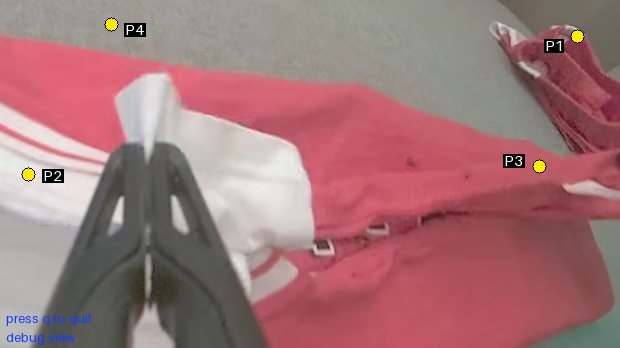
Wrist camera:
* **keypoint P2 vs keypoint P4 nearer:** keypoint P2
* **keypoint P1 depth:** 22.5 inches
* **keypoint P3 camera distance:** 13.9 inches
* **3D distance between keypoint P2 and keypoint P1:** 21.1 inches
